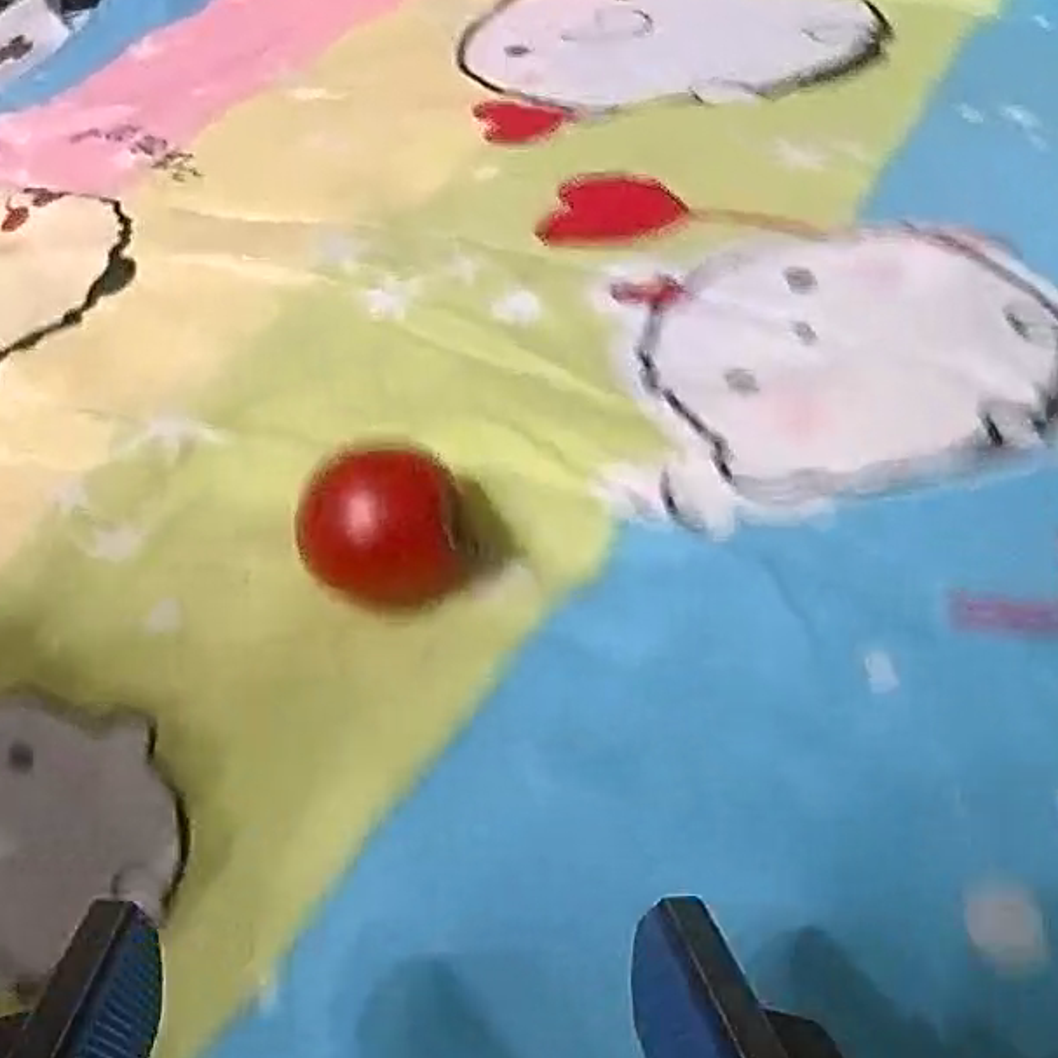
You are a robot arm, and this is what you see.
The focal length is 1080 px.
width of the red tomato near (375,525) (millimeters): 32
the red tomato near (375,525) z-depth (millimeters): 196
